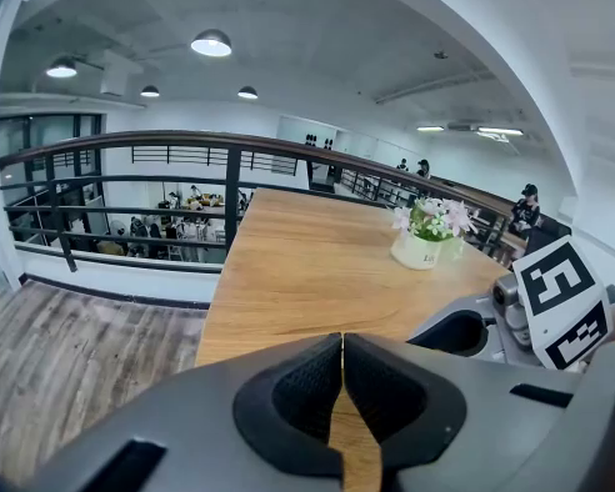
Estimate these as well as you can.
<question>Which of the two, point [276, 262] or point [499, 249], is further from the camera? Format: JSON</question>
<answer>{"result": "point [499, 249]"}</answer>
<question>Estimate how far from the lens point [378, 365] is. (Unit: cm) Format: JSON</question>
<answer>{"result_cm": 7.1}</answer>
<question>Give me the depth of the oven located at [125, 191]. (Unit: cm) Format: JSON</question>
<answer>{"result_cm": null}</answer>
